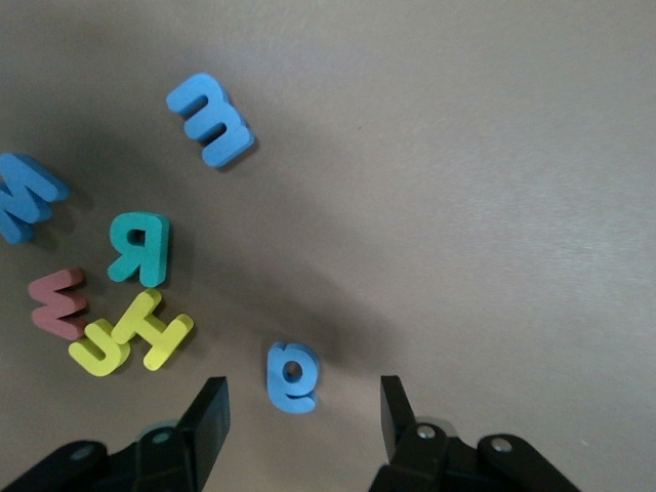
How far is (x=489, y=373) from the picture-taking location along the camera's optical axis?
183 millimetres

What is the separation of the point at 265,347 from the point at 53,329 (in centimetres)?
10.6

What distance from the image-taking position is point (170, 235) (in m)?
0.188

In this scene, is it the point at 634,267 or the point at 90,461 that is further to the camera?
the point at 634,267

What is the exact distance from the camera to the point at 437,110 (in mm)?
167

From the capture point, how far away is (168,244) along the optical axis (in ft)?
0.621

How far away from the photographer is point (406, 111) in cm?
16.8

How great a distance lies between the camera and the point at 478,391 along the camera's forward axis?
7.29 inches

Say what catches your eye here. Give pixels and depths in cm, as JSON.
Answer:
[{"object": "red letter", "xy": [57, 303], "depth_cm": 19.2}]

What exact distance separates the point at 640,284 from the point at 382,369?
119 millimetres

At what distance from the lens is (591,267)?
0.171m

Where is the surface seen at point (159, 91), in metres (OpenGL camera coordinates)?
(-0.077, 0.070, -0.178)

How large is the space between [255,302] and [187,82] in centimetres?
10.3

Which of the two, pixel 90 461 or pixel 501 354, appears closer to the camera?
pixel 90 461

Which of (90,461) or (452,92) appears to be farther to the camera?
(452,92)

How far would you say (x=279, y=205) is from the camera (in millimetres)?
181

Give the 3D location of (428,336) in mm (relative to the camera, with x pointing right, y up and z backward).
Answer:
(46, -41, -183)

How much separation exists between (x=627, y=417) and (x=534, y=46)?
0.170 m
